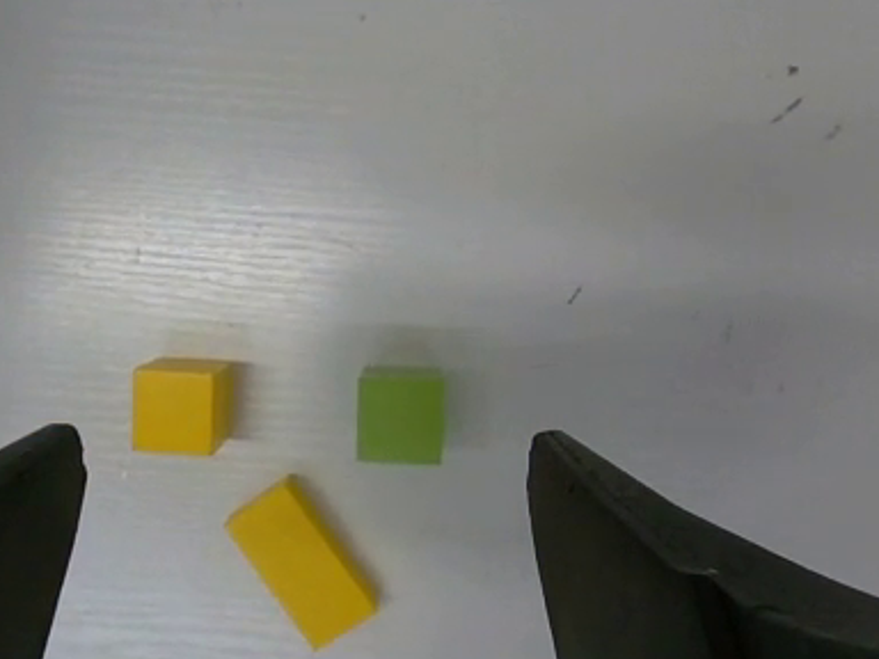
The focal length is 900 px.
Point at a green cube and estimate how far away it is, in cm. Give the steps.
Pixel: (401, 417)
Edge pixels: (401, 367), (401, 463)
Size in pixels = 463 − 367 = 96 px
True size ≈ 2.8 cm
Distance from the camera = focal length × true size / size in pixels = 900 × 2.8 / 96 = 26.2 cm
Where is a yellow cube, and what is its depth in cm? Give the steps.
Pixel: (184, 406)
Edge pixels: (130, 403), (235, 409)
Size in pixels = √((235 − 130)² + (409 − 403)²) = 105 px
True size ≈ 3.3 cm
Distance from the camera = focal length × true size / size in pixels = 900 × 3.3 / 105 = 28.3 cm
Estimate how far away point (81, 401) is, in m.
0.296
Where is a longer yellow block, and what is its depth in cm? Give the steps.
Pixel: (298, 564)
Edge pixels: (257, 497), (353, 628)
Size in pixels = √((353 − 257)² + (628 − 497)²) = 162 px
True size ≈ 5.1 cm
Distance from the camera = focal length × true size / size in pixels = 900 × 5.1 / 162 = 28.3 cm
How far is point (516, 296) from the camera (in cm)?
27.5
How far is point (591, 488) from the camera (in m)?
0.114
